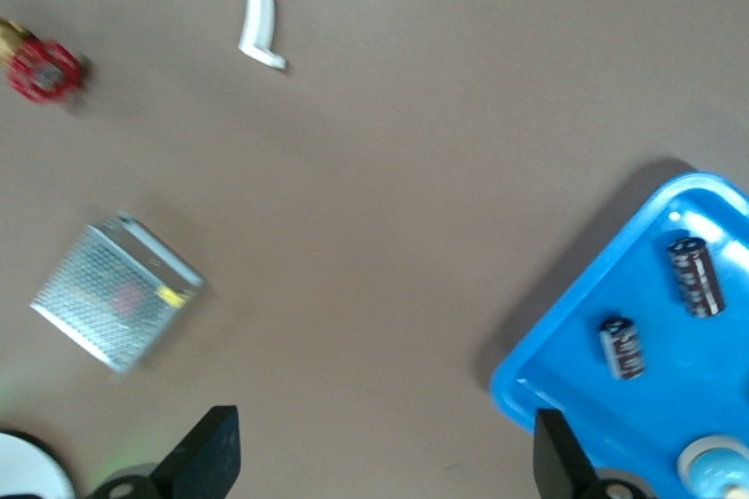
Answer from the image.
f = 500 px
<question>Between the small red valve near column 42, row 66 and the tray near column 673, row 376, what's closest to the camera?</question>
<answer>the small red valve</answer>
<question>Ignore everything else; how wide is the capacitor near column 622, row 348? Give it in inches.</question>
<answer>1.2 inches</answer>
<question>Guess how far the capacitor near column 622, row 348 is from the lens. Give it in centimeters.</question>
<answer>41.9 centimeters</answer>
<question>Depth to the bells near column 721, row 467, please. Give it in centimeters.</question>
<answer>44.0 centimeters</answer>
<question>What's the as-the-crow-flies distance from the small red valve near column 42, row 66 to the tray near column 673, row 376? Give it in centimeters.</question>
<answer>59.1 centimeters</answer>
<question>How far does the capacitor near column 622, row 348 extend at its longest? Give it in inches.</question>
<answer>2.1 inches</answer>
